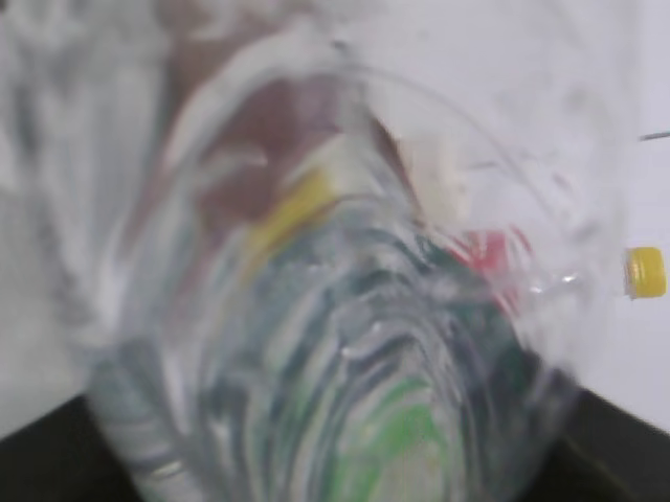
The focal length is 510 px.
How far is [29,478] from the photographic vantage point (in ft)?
0.201

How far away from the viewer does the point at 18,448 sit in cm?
6.6

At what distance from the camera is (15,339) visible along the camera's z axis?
0.566ft

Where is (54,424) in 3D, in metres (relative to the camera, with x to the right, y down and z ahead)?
(-0.040, 0.027, 0.073)

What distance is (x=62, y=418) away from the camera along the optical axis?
74 mm

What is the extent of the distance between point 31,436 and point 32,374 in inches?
4.97

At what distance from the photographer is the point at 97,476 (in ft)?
0.216

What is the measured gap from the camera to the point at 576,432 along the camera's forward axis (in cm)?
6.9

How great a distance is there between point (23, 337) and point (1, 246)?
0.032 m

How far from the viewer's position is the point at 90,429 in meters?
0.073

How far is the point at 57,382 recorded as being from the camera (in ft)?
0.603

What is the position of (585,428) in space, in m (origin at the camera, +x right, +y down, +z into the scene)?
(0.033, 0.026, 0.070)

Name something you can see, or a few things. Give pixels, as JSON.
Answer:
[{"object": "bottle", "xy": [345, 315]}]
